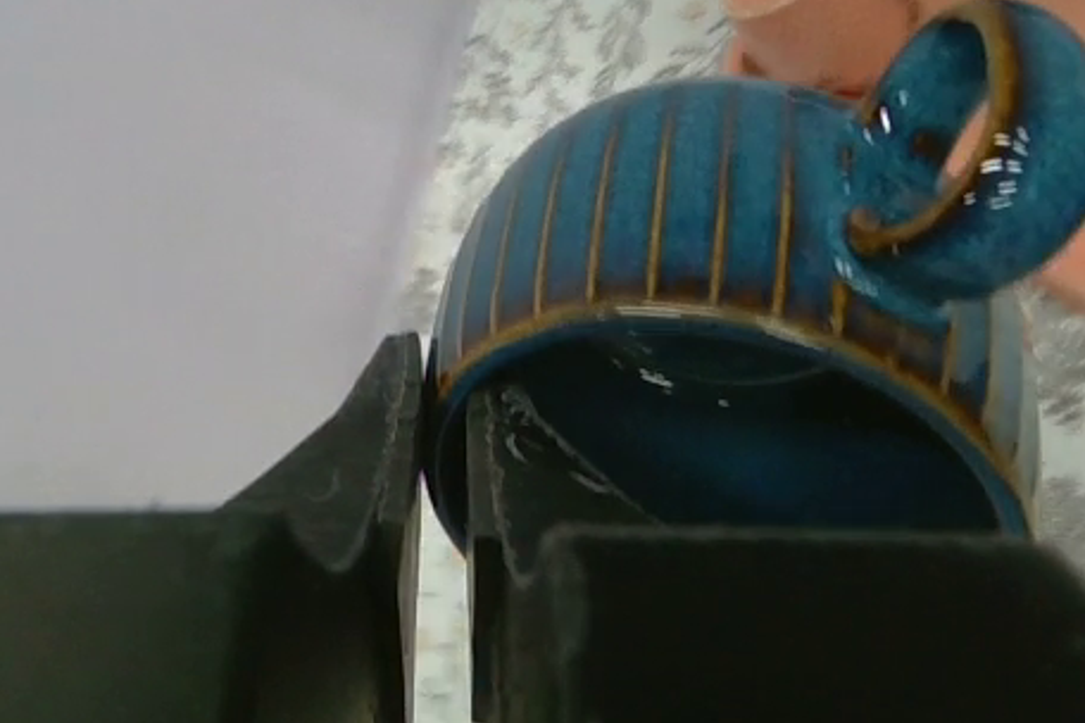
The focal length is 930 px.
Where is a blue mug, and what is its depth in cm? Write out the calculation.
Pixel: (734, 281)
Opposite edges: (449, 280), (1039, 267)
Apparent size = sqrt((1039 - 449)**2 + (280 - 267)**2) = 590 px
Physical size ~ 7.0 cm
Depth = focal length * physical size / apparent size = 930 * 7.0 / 590 = 11.0 cm
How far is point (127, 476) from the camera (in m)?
0.539
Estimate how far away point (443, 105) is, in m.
0.659
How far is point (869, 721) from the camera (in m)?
0.030
